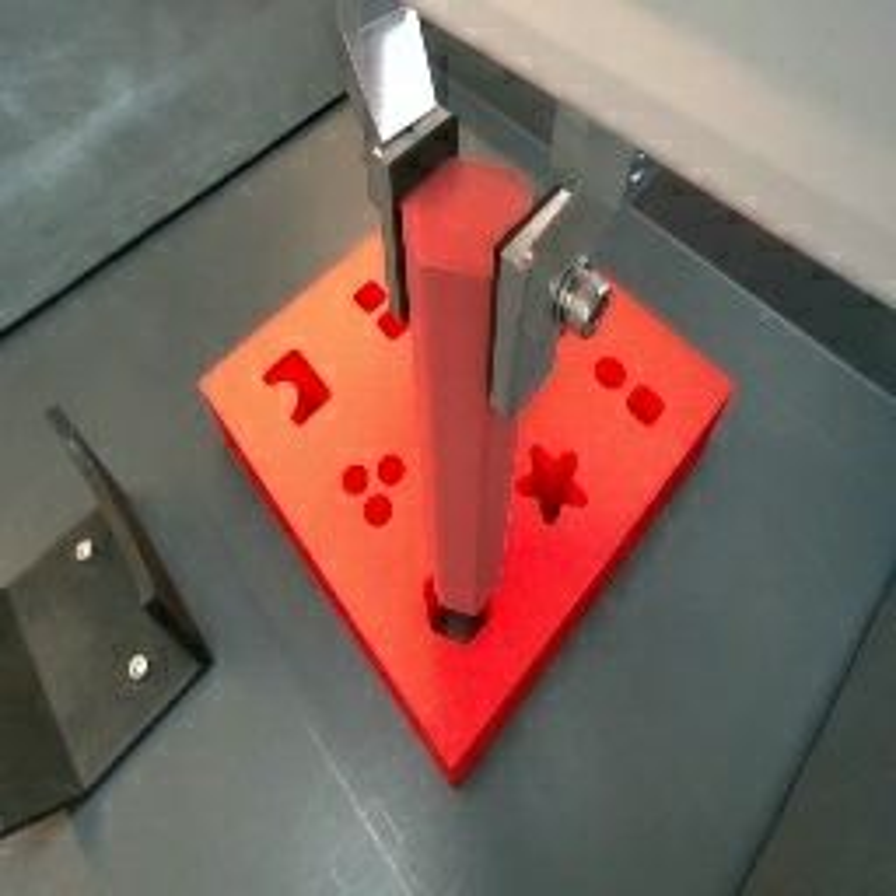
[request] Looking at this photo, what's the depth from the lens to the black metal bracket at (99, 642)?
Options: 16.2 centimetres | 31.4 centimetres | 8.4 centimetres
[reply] 31.4 centimetres
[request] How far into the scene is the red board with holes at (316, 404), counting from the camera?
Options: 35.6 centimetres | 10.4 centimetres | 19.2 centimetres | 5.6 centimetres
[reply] 35.6 centimetres
